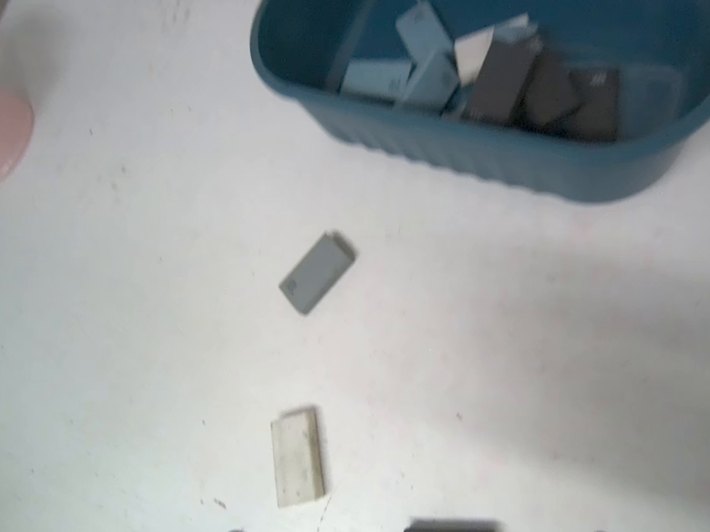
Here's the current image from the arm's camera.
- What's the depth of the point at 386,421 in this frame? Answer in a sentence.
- The z-distance from the camera to the point at 386,421 is 23.4 centimetres.
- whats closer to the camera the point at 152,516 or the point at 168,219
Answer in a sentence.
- The point at 152,516 and the point at 168,219 differ in depth, and the closer of them is the point at 152,516.
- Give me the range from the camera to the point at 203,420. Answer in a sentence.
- The depth at the point at 203,420 is 28.6 centimetres.
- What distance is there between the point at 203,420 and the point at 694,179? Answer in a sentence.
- The actual distance between the point at 203,420 and the point at 694,179 is close to 30.9 centimetres.
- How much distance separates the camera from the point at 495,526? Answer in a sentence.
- From the viewpoint of this photo, the point at 495,526 is 19.3 centimetres away.
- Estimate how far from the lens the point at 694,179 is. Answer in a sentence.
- The point at 694,179 is at a depth of 20.3 centimetres.
